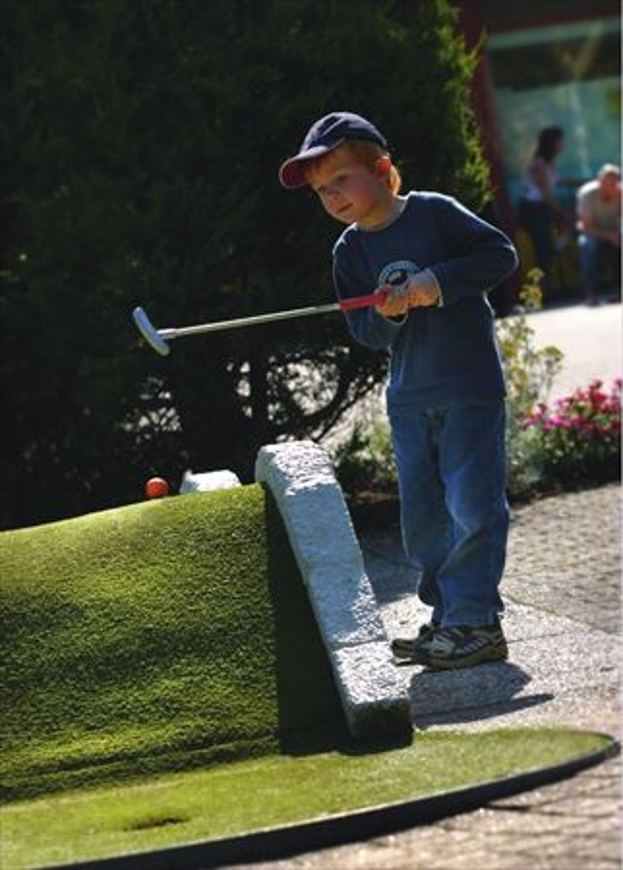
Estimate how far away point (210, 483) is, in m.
12.13
